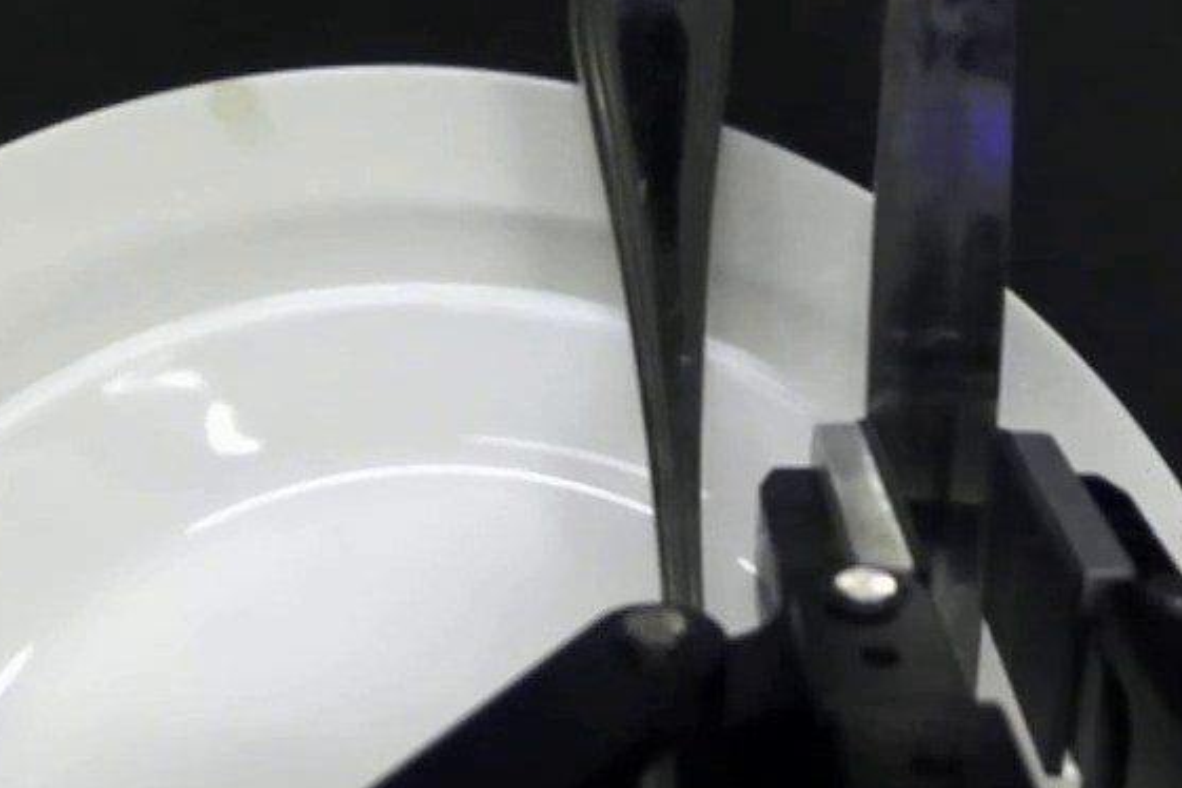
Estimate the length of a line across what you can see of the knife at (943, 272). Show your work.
Real size ≈ 1.5 cm
Opposite edges: (871, 269), (1005, 276)
Size in the image = √((1005 - 871)² + (276 - 269)²) = 134 px
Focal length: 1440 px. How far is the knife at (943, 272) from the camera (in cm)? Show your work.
Distance from the camera = focal length × real size / size in the image = 1440 × 1.5 / 134 = 16.1 cm
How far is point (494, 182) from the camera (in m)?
0.183
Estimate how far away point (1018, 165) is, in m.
0.201
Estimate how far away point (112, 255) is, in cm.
18.2
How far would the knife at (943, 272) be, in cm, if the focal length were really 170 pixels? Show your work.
Distance from the camera = focal length × real size / size in the image = 170 × 1.5 / 134 = 1.9 cm
